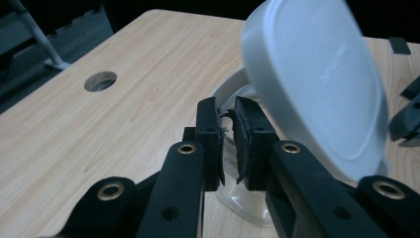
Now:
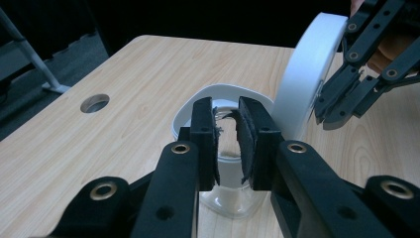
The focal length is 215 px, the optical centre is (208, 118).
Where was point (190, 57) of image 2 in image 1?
[207, 35]
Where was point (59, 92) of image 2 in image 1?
[62, 69]
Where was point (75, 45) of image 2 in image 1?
[79, 21]
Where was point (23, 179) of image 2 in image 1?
[19, 163]
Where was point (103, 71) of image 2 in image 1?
[110, 47]
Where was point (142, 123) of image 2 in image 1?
[153, 106]
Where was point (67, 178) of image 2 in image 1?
[69, 164]
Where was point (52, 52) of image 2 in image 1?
[55, 27]
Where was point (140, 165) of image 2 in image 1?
[151, 154]
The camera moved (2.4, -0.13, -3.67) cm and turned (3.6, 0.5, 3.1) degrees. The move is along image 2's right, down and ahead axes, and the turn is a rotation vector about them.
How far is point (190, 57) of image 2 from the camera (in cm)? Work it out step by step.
Match in image 1: (207, 35)
Lens distortion: small
Corrected for the turn = (207, 35) rotated by (-3.6, -0.5, -3.1) degrees = (201, 50)
Disparity in x = 201 - 190 = 11 px
Pixels from centre = 201 - 208 = -7 px
Depth = (focal length × move right - pixels from centre × move ahead) / disparity = (215 × 2.4 - (-7) × (-3.67)) / 11 = (516 - 25.69) / 11 = 490.31 / 11 = 44.6 cm
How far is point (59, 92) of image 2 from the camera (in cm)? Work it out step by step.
Match in image 1: (62, 69)
Lens distortion: small
Corrected for the turn = (62, 69) rotated by (-3.6, -0.5, -3.1) degrees = (59, 91)
Disparity in y = 91 - 92 = -1 px, too small to triangulate
Estimated depth ≈ 138.9 cm
